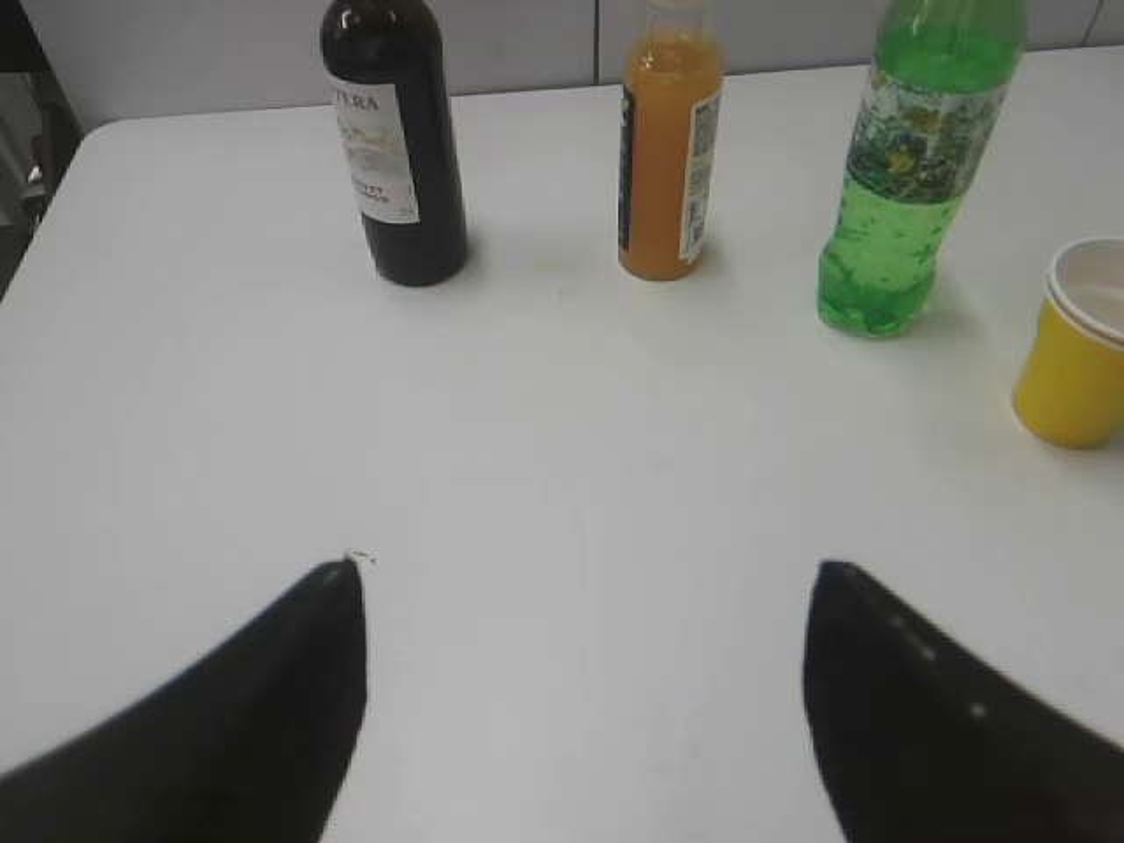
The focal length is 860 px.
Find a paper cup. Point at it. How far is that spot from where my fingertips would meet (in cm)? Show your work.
Where the fingertips would meet: at (583, 628), depth ≈ 12.0 cm
Paper cup: at (1077, 345), depth ≈ 37.3 cm
Ahead = object depth − fingertip depth = 37.3 − 12.0 = 25.3 cm
Right of the fingertips ≈ 21.6 cm
Down from the fingertips ≈ -5.4 cm
Total distance = √(ahead² + right² + down²) = √(25.3² + 21.6² + (-5.4)²) = 33.7 cm
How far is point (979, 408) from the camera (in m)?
0.44
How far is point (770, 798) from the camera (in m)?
0.31
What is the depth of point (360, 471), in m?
0.42
